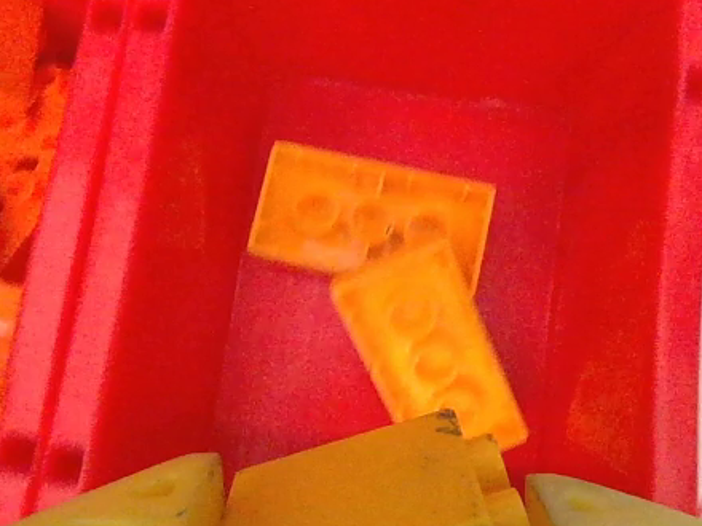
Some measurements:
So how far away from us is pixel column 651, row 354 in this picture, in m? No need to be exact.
Around 0.12m

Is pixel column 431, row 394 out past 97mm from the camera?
Yep

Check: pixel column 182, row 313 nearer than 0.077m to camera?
Nope

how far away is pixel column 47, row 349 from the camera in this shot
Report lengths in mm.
Around 120mm

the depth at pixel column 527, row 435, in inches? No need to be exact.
Around 7in

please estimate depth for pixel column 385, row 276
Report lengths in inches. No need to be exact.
Around 6in

